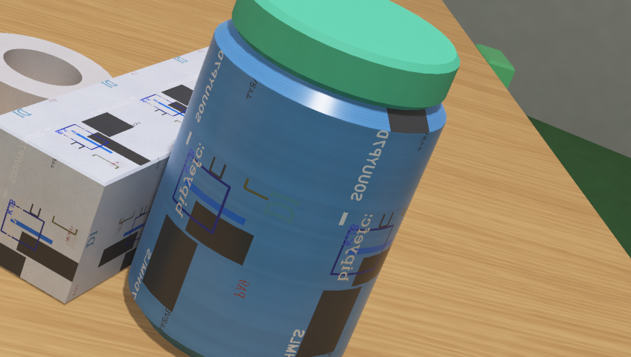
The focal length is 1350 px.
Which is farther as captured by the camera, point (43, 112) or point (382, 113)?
point (43, 112)

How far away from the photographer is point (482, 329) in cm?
51.4

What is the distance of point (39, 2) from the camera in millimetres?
659

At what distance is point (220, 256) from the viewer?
0.402m

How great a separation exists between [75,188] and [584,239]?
30.6cm

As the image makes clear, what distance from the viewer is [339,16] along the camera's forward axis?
400 mm

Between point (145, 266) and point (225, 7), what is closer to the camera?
point (145, 266)

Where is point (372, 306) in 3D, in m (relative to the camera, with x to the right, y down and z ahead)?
(0.021, 0.047, 0.498)

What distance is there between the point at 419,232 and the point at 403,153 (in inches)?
7.22

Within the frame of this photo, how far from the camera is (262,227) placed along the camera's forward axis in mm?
396

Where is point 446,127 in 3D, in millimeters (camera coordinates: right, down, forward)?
(69, -27, 714)

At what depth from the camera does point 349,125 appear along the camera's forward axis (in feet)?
1.255

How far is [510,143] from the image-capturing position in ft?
2.395

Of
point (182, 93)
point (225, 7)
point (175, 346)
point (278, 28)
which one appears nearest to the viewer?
point (278, 28)

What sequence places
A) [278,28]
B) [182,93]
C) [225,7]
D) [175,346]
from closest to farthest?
[278,28] → [175,346] → [182,93] → [225,7]

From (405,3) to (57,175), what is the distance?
53.9 centimetres

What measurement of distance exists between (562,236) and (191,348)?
269mm

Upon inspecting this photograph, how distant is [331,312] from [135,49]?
27.1 centimetres

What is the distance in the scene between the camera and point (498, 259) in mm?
581

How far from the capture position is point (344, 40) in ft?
1.247

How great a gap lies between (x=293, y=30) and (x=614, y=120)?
11.745 feet

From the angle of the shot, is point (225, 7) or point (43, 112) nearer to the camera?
point (43, 112)

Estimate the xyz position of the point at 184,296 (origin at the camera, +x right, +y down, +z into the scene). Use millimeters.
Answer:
(-40, 36, 411)
